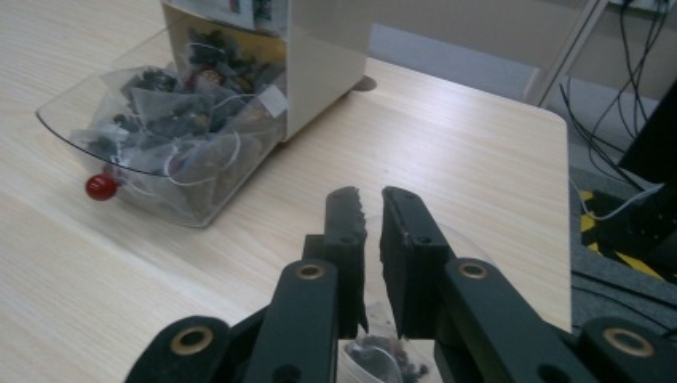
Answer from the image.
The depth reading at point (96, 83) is twenty-five centimetres.
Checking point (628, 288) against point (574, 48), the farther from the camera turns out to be point (574, 48).
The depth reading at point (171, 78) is twenty-seven centimetres.
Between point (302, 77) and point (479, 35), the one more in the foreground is point (302, 77).
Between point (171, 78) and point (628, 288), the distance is one hundred forty-two centimetres.
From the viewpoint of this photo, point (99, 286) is twenty-one centimetres away.
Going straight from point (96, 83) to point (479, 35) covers one hundred fifty-one centimetres.
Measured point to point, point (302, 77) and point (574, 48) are one hundred forty-four centimetres apart.
